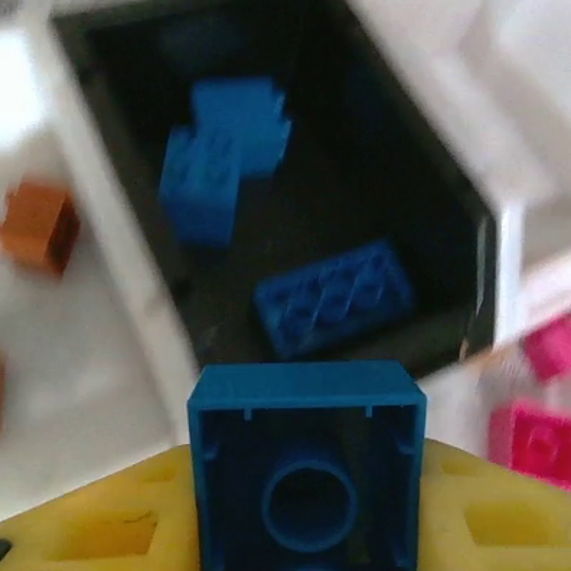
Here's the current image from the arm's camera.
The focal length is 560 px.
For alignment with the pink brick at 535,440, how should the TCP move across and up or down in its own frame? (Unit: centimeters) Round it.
right by 10 cm, then down by 10 cm
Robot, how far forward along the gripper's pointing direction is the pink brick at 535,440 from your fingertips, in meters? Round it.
approximately 0.11 m
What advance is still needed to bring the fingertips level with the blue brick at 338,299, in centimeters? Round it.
approximately 14 cm
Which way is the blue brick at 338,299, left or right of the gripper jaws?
right
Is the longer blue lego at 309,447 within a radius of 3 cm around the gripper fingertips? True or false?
true
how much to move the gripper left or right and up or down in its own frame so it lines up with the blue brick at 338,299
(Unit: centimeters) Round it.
right by 1 cm, then down by 4 cm
